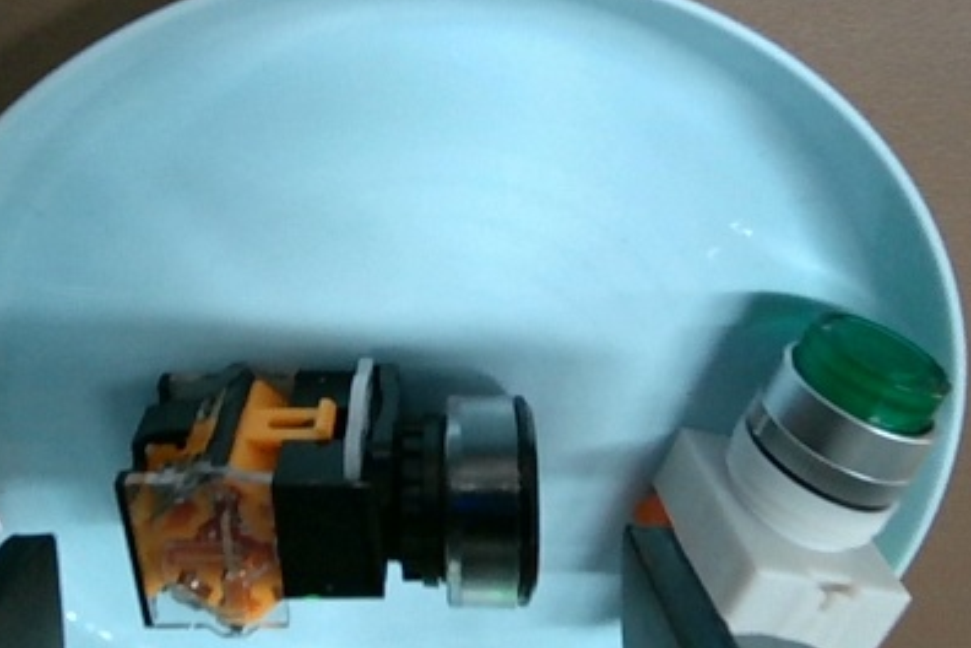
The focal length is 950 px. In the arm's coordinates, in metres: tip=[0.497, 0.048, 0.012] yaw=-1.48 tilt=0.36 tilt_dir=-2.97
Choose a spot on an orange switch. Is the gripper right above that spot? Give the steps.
Orange switch: at (327, 499)
Going straight down, the gripper lands at: (348, 549)
Error right in the picture ≈ -0.002 m
Error up in the picture ≈ 0.020 m
Picture right, in the arm's axes = (cos(yaw), sin(yaw)) = (cos(-1.48), sin(-1.48)) = (0.091, -0.996)
Picture up, in the arm's axes = (-sin(yaw), cos(yaw)) = (0.996, 0.091)
Move = error right × picture right + error up × picture up = -0.002 × (0.091, -0.996) + 0.020 × (0.996, 0.091) = (0.020, 0.004) m
Target = tip + move = (0.497, 0.048) + (0.020, 0.004) = (0.517, 0.052) m
Length of the move = √(0.020² + 0.004²) = 0.02040 m
Lined up (within 0.02 m)? 0.02040 ≥ 0.02, so no
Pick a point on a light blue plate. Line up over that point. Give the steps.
Light blue plate: at (425, 158)
Going straight down, the gripper lands at: (348, 549)
Error right in the picture ≈ 0.015 m
Error up in the picture ≈ 0.065 m
Picture right, in the arm's axes = (cos(yaw), sin(yaw)) = (cos(-1.48), sin(-1.48)) = (0.091, -0.996)
Picture up, in the arm's axes = (-sin(yaw), cos(yaw)) = (0.996, 0.091)
Move = error right × picture right + error up × picture up = 0.015 × (0.091, -0.996) + 0.065 × (0.996, 0.091) = (0.066, -0.009) m
Target = tip + move = (0.497, 0.048) + (0.066, -0.009) = (0.563, 0.039) m
Length of the move = √(0.066² + (-0.009)²) = 0.067 m
Lined up before moving (within 0.02 m)? 0.067 ≥ 0.02, so no
